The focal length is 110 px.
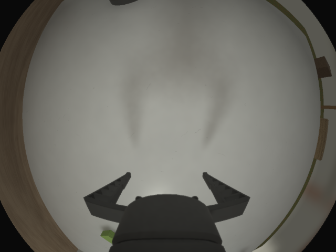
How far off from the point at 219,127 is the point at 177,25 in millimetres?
175

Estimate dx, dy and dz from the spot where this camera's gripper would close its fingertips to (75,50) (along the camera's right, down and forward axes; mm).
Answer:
(-180, -211, 7)

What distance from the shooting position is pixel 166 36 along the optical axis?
13.6cm

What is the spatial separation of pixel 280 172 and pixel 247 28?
324mm

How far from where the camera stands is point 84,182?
0.540 feet

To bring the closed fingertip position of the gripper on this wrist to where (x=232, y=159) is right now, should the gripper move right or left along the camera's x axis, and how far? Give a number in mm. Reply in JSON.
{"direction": "right", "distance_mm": 104}

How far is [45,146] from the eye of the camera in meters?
0.16

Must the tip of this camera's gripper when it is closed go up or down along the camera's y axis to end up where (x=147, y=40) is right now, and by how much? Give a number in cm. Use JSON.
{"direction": "up", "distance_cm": 19.1}

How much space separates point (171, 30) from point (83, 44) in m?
0.17

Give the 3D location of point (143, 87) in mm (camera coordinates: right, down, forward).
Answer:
(-34, -52, 145)

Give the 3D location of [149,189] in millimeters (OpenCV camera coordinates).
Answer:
(-30, 101, 162)

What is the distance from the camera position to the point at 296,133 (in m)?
0.15

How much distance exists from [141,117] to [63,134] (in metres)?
0.17

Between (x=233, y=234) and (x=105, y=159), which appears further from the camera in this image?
(x=233, y=234)

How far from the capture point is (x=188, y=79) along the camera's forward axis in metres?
0.14

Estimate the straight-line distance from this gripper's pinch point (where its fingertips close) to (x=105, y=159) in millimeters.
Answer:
102

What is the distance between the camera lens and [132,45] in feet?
0.45

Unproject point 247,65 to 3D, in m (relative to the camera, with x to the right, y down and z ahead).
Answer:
(0.131, -0.100, 0.138)

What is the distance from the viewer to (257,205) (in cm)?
17.0

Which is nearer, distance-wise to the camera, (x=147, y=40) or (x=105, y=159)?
(x=147, y=40)

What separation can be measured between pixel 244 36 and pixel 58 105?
1.242 feet

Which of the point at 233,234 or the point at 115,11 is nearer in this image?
the point at 115,11

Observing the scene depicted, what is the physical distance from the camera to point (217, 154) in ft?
0.51

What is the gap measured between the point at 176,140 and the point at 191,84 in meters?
0.08

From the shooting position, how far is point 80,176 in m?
0.16
